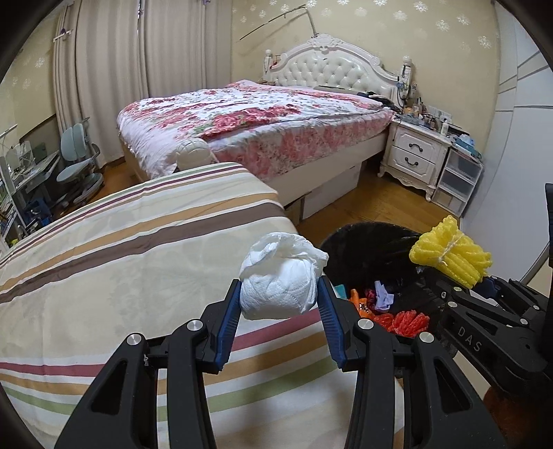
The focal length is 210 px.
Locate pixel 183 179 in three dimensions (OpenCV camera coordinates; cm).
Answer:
(-16.5, -9.0, 33.1)

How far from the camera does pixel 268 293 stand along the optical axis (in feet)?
0.334

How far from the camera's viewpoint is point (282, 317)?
10.6 centimetres

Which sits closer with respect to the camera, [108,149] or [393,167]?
[393,167]

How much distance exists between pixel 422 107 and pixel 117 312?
2246 mm

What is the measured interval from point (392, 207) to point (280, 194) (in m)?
0.958

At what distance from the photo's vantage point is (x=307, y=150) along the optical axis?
84.3cm

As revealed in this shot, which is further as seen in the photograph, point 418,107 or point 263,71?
point 263,71

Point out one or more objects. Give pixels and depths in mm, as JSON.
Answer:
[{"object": "white nightstand", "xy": [414, 151], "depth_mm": 1354}, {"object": "striped bed", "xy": [120, 263], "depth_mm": 188}, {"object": "crumpled white tissue ball", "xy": [280, 276], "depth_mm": 106}, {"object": "floral-covered bed", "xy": [260, 124], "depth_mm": 650}, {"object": "yellow netting", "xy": [448, 252], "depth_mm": 128}, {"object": "bin", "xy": [363, 241], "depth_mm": 368}]

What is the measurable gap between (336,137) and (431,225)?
947 millimetres

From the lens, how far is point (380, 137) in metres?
1.398

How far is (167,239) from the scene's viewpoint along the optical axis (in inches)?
8.55

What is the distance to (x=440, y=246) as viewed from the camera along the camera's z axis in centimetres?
13.3

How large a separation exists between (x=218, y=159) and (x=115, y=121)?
7.878 ft

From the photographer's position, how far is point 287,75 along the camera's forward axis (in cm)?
210.8

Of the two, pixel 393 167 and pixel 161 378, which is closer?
pixel 161 378

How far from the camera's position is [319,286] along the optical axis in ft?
0.347

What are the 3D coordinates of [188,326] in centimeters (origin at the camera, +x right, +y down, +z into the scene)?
(-3.6, 3.7, 7.3)
